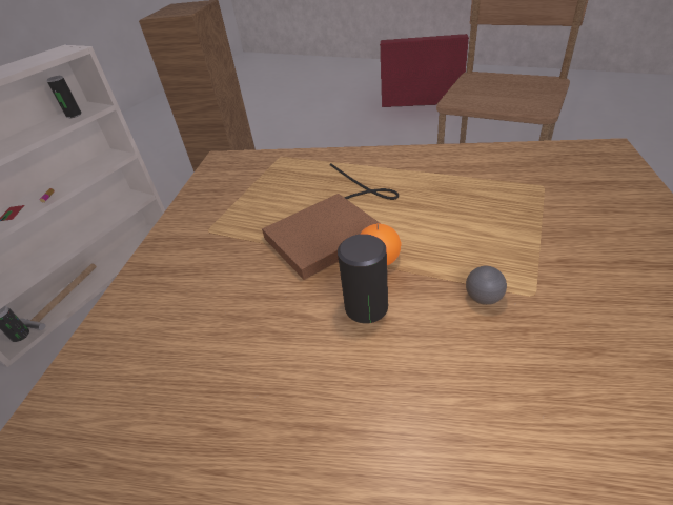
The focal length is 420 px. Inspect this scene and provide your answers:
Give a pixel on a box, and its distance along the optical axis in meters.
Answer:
(317,234), 0.749 meters

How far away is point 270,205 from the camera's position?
2.887ft

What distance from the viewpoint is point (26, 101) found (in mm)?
1445

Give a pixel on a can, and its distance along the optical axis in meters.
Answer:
(364, 277), 0.550 meters

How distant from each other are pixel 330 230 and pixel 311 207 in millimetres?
87

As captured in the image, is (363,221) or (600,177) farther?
(600,177)

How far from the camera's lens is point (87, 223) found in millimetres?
1699

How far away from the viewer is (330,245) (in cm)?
72.0

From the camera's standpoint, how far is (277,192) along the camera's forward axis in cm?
91.9

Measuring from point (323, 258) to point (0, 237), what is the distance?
48.51 inches

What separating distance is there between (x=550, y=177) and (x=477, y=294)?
0.414 meters

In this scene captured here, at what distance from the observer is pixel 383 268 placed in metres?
0.559

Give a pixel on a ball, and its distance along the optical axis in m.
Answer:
(486,285), 0.584 m

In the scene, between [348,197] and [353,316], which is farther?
[348,197]

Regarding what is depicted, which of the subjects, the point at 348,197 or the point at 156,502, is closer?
the point at 156,502

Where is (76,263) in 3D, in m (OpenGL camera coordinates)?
(-1.084, -0.046, -1.743)

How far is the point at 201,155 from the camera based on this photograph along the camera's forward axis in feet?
6.049

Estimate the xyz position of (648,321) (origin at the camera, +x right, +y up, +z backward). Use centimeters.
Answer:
(42.5, -9.4, -57.0)

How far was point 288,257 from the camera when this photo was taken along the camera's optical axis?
71.3 centimetres

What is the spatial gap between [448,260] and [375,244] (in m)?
0.194
